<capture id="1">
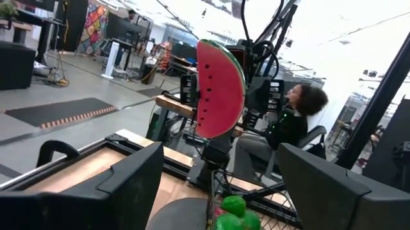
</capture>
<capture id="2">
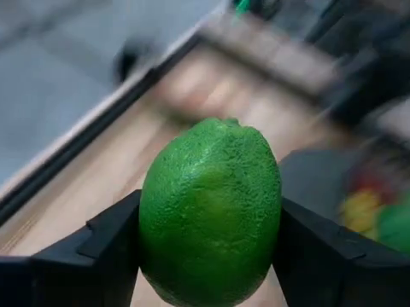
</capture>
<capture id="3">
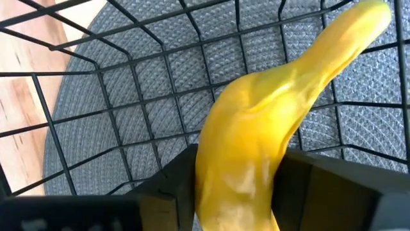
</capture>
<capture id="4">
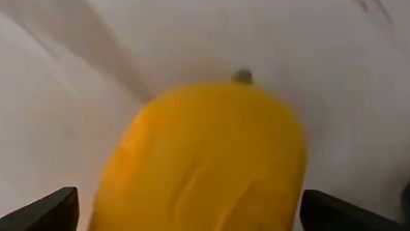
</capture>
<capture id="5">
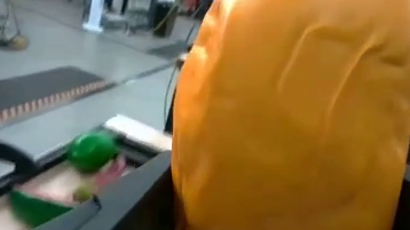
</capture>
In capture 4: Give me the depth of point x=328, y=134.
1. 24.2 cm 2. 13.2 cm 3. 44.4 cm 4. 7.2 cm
2. 13.2 cm
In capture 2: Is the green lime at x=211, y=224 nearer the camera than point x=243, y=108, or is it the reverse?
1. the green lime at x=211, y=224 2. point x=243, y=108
1. the green lime at x=211, y=224
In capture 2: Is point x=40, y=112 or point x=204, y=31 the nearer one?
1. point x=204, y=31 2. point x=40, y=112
1. point x=204, y=31
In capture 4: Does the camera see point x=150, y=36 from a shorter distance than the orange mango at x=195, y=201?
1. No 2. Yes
1. No
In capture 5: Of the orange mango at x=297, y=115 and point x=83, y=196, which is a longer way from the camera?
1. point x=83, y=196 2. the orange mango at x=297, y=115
1. point x=83, y=196
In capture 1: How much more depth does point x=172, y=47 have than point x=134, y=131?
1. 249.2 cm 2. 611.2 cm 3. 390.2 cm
1. 249.2 cm
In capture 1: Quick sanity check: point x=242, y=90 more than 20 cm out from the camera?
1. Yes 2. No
1. Yes
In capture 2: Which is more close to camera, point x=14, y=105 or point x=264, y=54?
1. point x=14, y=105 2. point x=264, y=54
2. point x=264, y=54
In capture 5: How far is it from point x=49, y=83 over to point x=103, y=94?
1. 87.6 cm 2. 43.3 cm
2. 43.3 cm
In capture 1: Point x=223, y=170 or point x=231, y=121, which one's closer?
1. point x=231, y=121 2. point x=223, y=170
1. point x=231, y=121
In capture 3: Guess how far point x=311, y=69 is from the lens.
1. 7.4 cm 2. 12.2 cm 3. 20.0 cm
1. 7.4 cm
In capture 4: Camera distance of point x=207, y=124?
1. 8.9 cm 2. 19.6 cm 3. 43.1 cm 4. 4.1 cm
1. 8.9 cm
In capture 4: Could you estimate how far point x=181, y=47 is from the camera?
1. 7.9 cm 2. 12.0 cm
2. 12.0 cm
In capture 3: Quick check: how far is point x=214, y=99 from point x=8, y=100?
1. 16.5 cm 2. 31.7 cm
1. 16.5 cm
